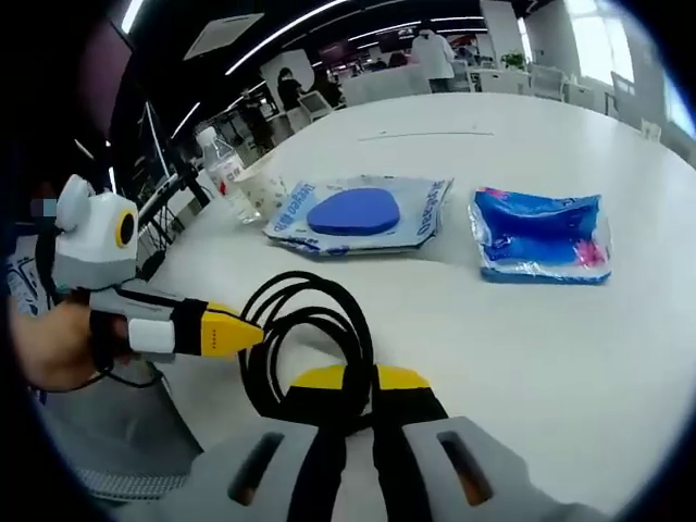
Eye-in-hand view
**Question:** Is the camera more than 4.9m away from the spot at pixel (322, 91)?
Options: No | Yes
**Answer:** No

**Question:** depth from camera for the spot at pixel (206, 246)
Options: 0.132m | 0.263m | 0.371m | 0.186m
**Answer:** 0.371m

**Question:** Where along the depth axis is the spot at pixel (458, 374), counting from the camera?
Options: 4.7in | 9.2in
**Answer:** 4.7in

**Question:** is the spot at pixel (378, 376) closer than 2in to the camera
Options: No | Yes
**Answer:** No

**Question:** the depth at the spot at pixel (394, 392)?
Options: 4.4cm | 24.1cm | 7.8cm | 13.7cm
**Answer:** 7.8cm

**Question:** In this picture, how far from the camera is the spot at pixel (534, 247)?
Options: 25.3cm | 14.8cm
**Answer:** 14.8cm

